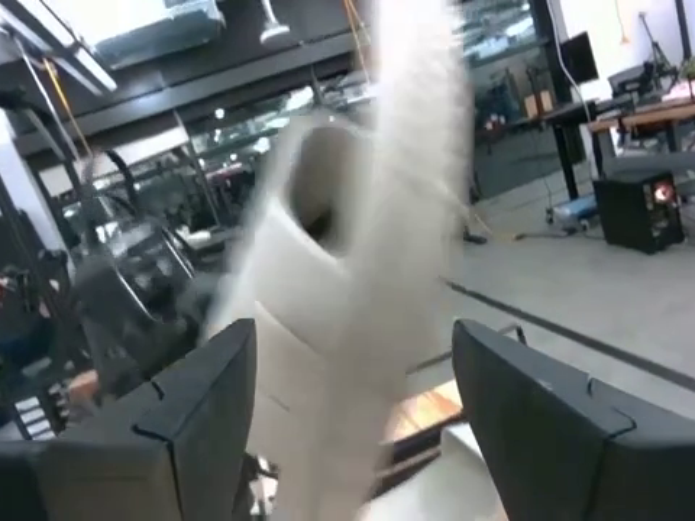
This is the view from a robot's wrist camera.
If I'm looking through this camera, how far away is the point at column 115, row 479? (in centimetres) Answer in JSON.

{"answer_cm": 4.6}

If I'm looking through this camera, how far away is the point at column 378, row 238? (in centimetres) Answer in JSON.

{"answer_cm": 15.1}

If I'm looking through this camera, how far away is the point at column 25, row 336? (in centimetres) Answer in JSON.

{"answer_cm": 160.7}

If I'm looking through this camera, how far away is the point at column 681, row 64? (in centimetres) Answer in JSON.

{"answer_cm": 330.7}

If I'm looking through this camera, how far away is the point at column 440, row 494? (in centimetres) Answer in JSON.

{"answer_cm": 45.4}

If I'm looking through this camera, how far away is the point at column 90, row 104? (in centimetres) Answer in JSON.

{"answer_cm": 414.6}

